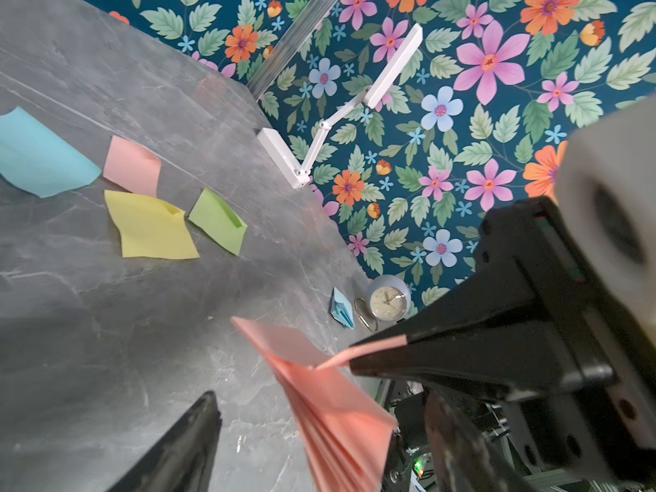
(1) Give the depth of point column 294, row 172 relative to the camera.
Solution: It's 24.2 inches away.
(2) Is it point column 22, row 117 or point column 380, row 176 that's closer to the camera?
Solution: point column 22, row 117
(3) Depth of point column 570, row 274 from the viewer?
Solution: 4.0 inches, roughly.
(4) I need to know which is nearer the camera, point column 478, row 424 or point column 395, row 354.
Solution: Point column 395, row 354.
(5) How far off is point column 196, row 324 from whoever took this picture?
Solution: Roughly 10.7 inches.
